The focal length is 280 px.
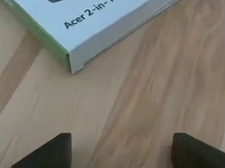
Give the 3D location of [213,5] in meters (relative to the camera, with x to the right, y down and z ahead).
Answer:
(0.051, -0.040, 0.149)

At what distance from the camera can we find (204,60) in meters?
0.132

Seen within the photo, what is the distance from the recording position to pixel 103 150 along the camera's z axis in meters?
0.110

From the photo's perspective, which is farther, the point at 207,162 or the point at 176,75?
the point at 176,75

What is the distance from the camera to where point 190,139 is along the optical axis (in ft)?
0.325

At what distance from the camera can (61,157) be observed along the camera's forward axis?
0.086 meters

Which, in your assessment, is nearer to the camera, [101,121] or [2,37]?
[101,121]

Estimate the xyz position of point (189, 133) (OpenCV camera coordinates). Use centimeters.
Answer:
(3.1, 2.0, 11.4)

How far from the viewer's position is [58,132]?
11.3 centimetres

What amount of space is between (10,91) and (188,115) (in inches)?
3.00

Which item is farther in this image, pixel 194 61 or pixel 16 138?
pixel 194 61

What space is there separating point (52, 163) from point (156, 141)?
0.049 m

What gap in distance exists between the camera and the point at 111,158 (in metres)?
0.108

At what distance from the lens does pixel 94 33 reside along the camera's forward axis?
120 mm

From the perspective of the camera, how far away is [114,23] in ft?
0.407

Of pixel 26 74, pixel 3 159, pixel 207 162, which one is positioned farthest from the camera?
pixel 26 74

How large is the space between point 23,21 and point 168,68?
73mm

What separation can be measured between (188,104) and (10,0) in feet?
0.311

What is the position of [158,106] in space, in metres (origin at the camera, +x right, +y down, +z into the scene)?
(0.019, 0.009, 0.120)

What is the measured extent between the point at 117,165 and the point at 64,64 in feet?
0.163

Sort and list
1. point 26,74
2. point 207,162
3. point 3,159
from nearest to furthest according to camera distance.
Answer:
point 207,162
point 3,159
point 26,74

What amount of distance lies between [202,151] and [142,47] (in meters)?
0.062

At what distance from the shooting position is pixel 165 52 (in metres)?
0.134
